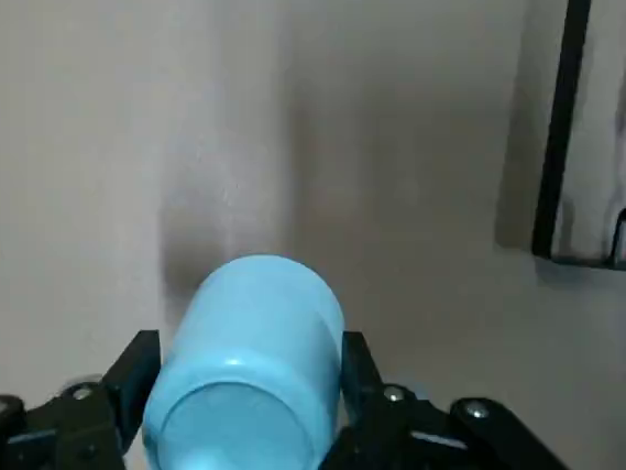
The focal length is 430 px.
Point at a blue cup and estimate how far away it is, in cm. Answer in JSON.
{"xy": [243, 399], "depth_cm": 11.1}
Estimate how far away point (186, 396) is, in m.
0.112
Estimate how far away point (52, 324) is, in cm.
20.4
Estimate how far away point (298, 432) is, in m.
0.111
